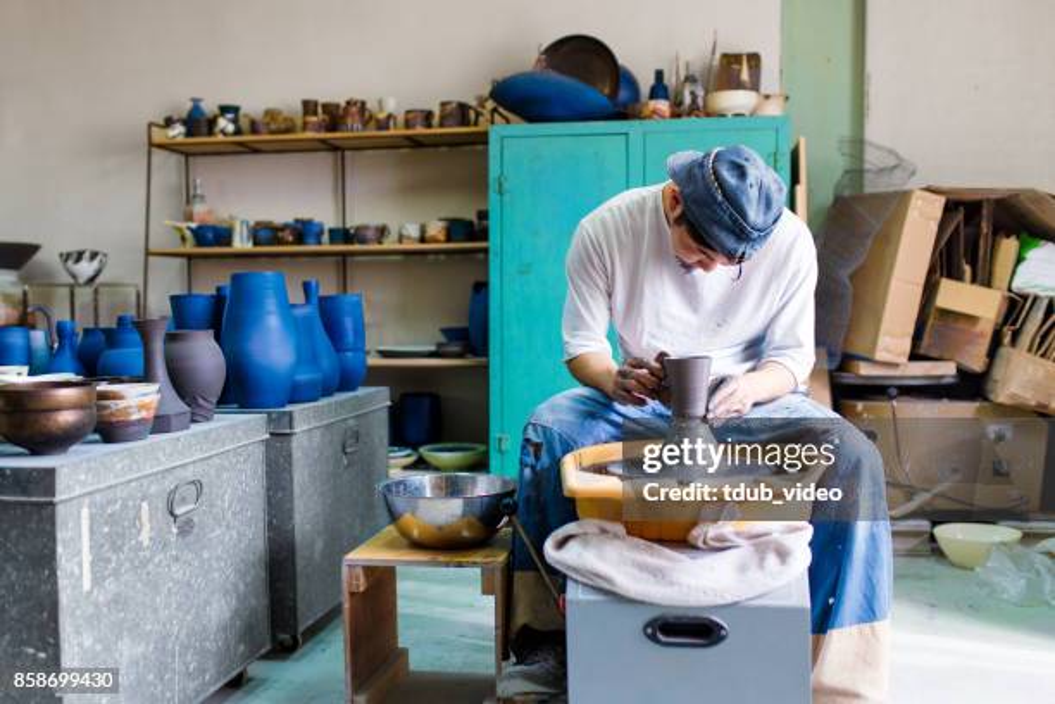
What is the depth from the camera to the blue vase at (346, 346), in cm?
295.1
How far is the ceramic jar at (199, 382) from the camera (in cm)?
214.6
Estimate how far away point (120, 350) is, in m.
2.33
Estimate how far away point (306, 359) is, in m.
2.60
